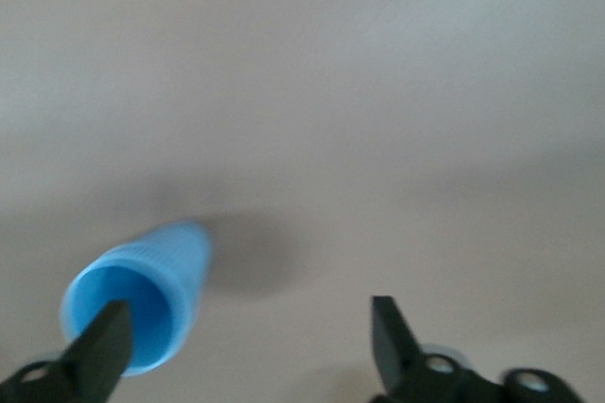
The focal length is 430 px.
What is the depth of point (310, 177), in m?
0.389
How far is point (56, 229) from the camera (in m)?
0.405
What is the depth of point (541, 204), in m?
0.379
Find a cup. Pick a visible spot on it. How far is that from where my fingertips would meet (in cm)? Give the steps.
Where the fingertips would meet: at (252, 306), depth ≈ 16.4 cm
Cup: at (141, 295), depth ≈ 32.1 cm
Ahead = object depth - fingertip depth = 32.1 - 16.4 = 15.7 cm
Right of the fingertips ≈ -9.3 cm
Down from the fingertips ≈ 4.9 cm
Total distance = sqrt(ahead^2 + right^2 + down^2) = sqrt(15.7^2 + (-9.3)^2 + 4.9^2) = 18.9 cm
